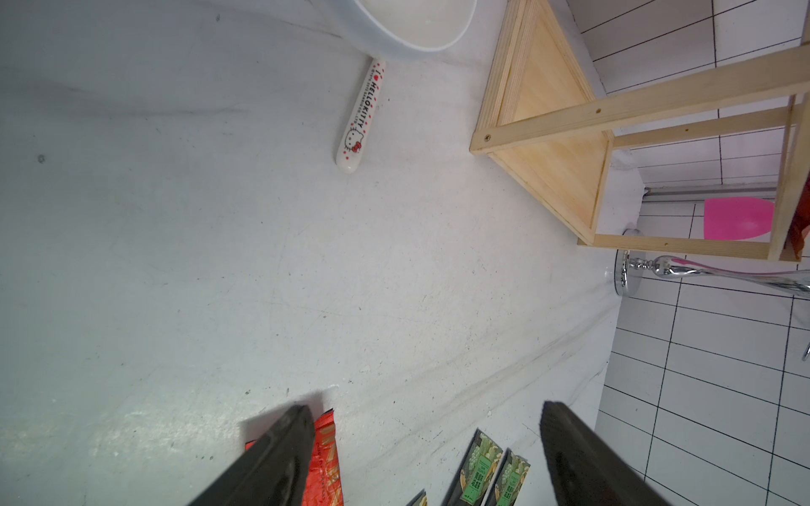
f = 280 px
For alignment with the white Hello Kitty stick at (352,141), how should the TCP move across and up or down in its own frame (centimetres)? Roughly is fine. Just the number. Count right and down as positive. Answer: (-5, -6)
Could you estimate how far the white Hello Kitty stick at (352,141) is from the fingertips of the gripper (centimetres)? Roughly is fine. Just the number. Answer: 17
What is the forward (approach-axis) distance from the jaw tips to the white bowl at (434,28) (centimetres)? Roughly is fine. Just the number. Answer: 17
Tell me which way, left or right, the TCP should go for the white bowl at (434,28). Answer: right
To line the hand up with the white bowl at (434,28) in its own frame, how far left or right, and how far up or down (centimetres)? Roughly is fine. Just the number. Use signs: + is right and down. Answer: (1, -13)
